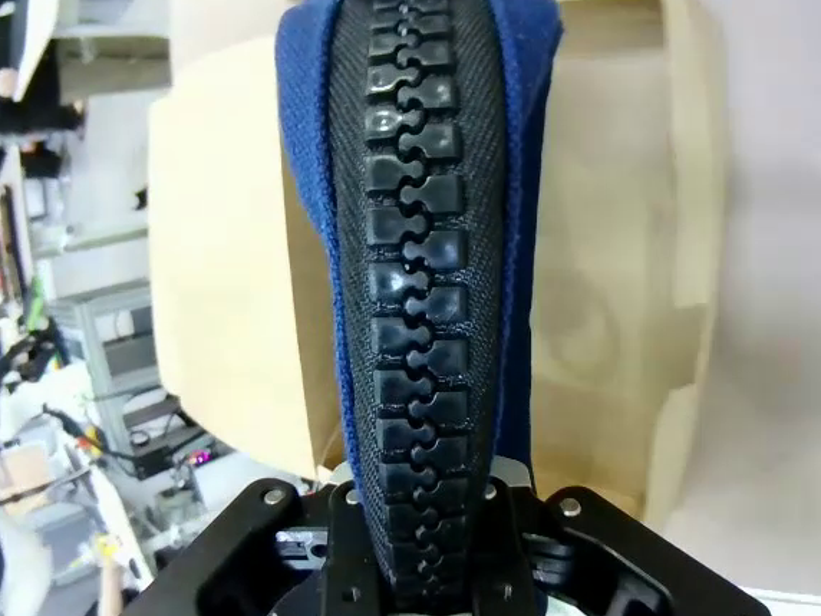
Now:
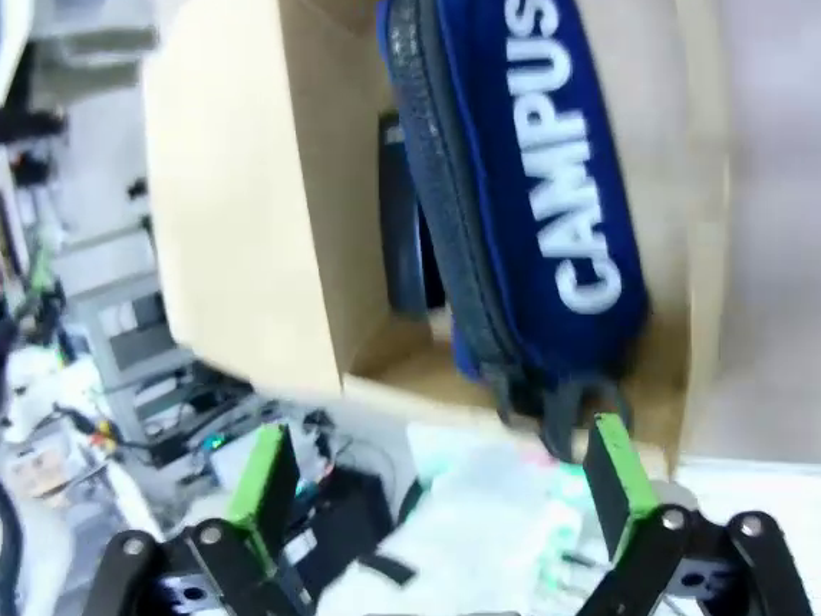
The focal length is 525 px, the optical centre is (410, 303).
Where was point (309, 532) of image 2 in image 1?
hidden
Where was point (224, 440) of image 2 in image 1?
[208, 457]
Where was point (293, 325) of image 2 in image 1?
[274, 410]
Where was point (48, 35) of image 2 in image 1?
[70, 36]
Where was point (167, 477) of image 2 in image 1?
[148, 489]
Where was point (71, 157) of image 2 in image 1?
[84, 151]
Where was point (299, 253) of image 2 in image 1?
[284, 346]
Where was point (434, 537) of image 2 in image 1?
hidden
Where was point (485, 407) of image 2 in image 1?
hidden
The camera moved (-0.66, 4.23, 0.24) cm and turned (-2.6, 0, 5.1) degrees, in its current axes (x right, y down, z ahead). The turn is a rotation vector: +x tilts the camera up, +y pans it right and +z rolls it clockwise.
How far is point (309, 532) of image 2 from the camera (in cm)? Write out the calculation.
Same point in image 1: hidden, so can't triangulate
Depth by eye ≈ 163.6 cm
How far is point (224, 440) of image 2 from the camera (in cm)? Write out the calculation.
Same point in image 1: (208, 457)
Lens distortion: too large to triangulate
Depth by eye ≈ 183.8 cm
